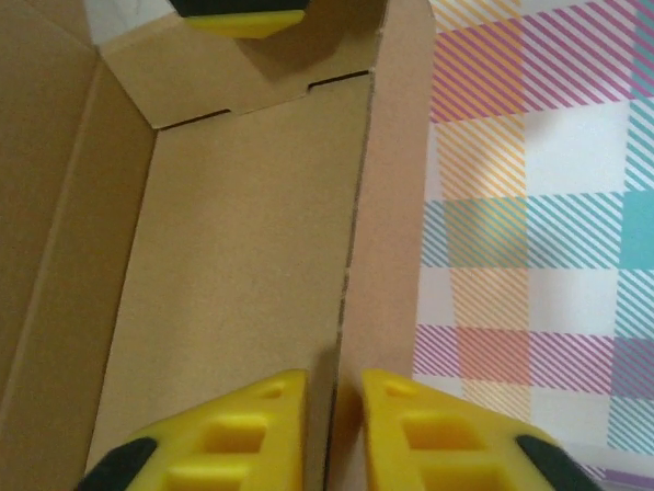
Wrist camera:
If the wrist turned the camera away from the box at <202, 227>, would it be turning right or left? right
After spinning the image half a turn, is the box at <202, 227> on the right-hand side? yes
